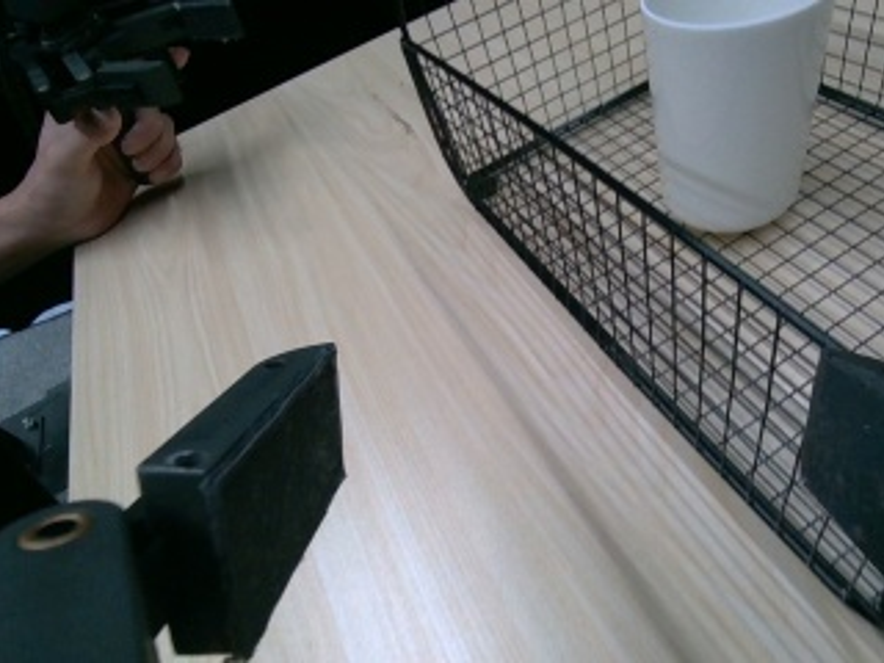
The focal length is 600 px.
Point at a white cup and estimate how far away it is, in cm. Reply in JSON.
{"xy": [736, 48], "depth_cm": 21.4}
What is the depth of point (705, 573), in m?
0.204
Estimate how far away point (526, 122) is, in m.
0.220
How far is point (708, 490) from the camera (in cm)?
22.2
